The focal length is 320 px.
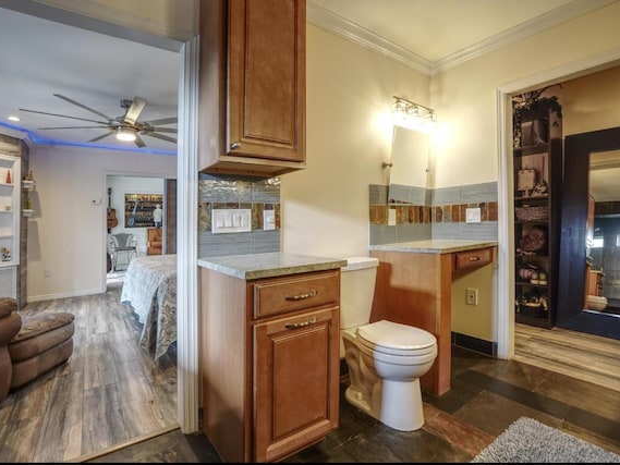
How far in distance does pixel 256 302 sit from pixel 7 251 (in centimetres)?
456

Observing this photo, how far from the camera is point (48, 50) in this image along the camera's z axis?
2.31m

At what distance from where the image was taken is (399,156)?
8.43 feet

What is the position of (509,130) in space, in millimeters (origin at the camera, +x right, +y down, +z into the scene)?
(1534, -789, 2500)

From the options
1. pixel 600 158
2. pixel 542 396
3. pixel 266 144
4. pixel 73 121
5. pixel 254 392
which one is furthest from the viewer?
pixel 73 121

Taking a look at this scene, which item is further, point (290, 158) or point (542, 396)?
point (542, 396)

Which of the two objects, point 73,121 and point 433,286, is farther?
point 73,121

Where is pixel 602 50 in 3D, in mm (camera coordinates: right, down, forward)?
(1810, -1129, 2018)

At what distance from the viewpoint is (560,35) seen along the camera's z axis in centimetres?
220

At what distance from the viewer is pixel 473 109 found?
2.64 meters

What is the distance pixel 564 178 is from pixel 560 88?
0.91m

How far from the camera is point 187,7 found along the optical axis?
1.62m

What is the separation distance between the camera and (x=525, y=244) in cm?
338

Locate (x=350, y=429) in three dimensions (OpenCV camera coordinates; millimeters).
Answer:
(206, 1013, 1660)

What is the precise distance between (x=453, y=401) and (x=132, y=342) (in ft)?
8.84

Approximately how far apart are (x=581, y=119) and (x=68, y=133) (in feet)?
19.4

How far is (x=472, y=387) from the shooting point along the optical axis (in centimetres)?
207

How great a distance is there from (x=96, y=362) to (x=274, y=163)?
2239 mm

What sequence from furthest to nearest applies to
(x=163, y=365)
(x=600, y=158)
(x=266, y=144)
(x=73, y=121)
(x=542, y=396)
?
(x=73, y=121)
(x=600, y=158)
(x=163, y=365)
(x=542, y=396)
(x=266, y=144)

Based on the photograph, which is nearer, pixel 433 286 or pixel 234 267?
pixel 234 267

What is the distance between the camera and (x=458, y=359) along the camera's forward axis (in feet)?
8.15

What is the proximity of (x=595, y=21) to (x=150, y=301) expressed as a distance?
12.1 feet

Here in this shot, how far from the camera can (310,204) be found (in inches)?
83.6
